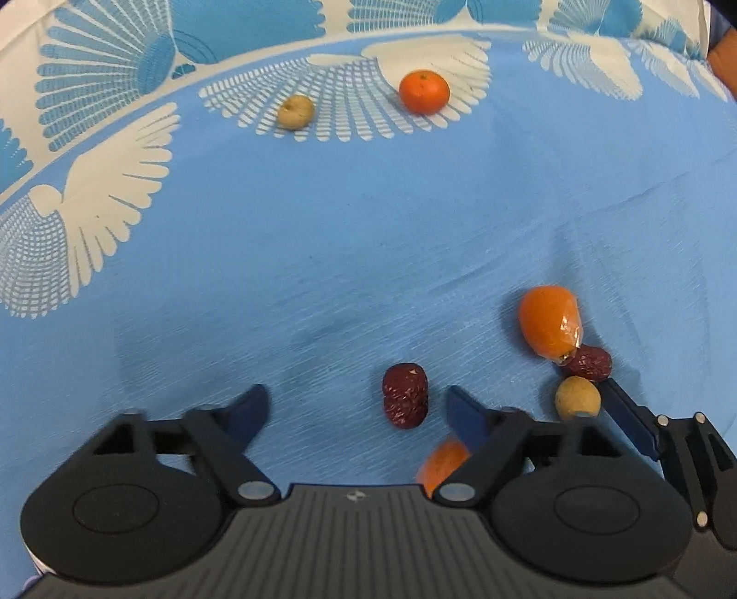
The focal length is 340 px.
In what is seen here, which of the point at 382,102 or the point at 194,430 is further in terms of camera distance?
the point at 382,102

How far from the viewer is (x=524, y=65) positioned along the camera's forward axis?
0.254 m

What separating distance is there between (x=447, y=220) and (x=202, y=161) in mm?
179

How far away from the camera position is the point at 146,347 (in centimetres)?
17.6

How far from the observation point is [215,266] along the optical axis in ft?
0.624

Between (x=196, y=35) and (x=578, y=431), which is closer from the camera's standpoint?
(x=578, y=431)

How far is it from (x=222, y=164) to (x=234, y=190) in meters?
0.029

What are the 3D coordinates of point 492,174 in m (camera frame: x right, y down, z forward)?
(0.089, -0.089, 0.205)

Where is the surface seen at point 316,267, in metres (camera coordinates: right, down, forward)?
(-0.024, -0.022, 0.188)

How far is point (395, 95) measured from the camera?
0.233 meters

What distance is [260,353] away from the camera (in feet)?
0.569

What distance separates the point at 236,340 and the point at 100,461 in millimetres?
121

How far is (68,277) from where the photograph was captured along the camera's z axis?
19.3 cm

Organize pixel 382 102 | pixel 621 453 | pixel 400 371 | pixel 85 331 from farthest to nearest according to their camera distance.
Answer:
pixel 382 102
pixel 85 331
pixel 400 371
pixel 621 453

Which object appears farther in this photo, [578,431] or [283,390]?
[283,390]

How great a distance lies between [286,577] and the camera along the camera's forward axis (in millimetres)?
39

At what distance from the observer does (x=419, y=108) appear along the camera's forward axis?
0.218 metres

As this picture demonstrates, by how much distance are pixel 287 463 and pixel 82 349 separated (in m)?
0.162

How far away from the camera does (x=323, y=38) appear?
0.818 feet

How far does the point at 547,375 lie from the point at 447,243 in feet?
0.309

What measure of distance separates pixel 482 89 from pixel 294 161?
0.570 feet

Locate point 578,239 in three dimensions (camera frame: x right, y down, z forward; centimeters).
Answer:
(14.4, -4.4, 18.8)

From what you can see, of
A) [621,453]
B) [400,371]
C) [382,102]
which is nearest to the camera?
[621,453]
